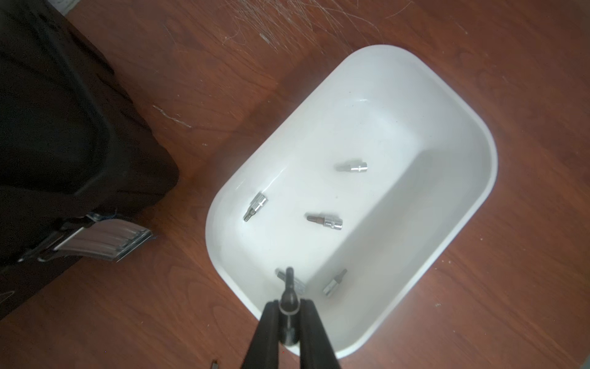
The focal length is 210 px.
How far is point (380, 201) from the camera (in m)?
0.237
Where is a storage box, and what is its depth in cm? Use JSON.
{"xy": [398, 96], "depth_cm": 24.4}
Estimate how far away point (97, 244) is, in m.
0.177
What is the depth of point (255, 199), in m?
0.236
